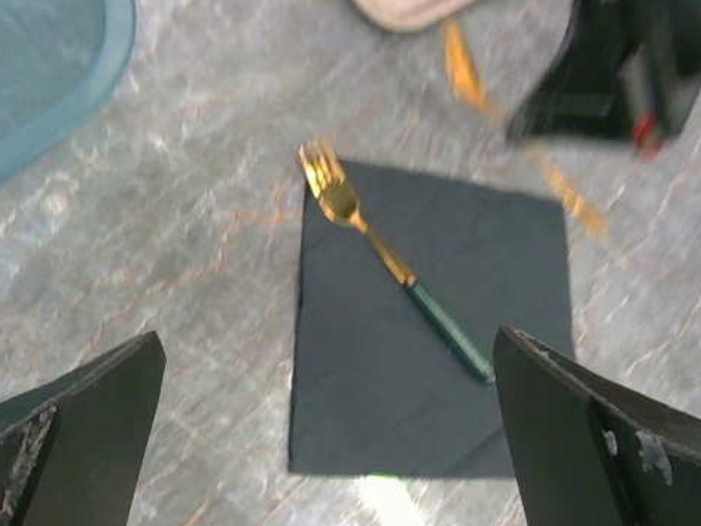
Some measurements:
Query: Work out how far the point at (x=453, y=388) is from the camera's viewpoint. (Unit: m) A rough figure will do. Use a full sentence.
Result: Relative to the camera, the point at (x=453, y=388) sits at a depth of 0.37 m.
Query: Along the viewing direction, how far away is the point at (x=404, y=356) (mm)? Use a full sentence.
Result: From where the picture was taken, the point at (x=404, y=356) is about 362 mm away.
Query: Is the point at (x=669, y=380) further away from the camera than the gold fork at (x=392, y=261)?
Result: yes
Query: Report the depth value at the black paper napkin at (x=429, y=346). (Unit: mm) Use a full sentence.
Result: The estimated depth of the black paper napkin at (x=429, y=346) from the camera is 370 mm.
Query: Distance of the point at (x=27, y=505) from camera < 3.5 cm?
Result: no
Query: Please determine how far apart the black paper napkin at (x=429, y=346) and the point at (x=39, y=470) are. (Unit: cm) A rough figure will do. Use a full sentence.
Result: Measured in 3D, the distance from the black paper napkin at (x=429, y=346) to the point at (x=39, y=470) is 30 cm.
